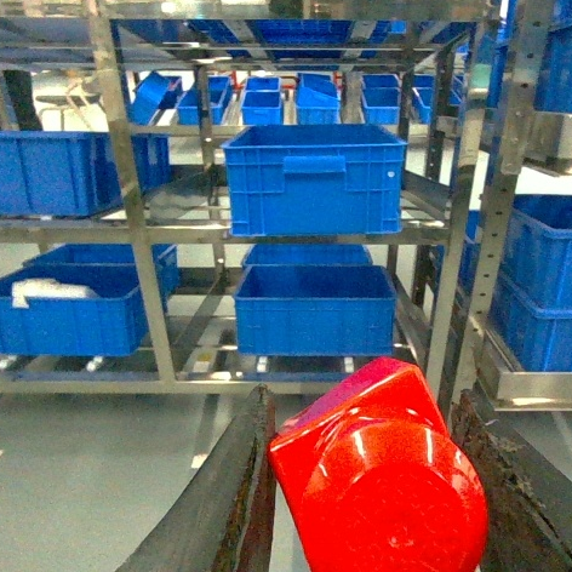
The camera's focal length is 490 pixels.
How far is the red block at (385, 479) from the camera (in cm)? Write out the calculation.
True size ≈ 2.8 cm
Opposite edges: (293, 515), (461, 451)
Apparent size = √((461 − 293)² + (515 − 451)²) = 180 px
Distance = focal length × true size ÷ apparent size = 490 × 2.8 ÷ 180 = 7.6 cm
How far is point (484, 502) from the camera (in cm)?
7.7
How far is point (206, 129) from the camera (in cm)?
160.0
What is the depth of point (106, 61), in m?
0.854
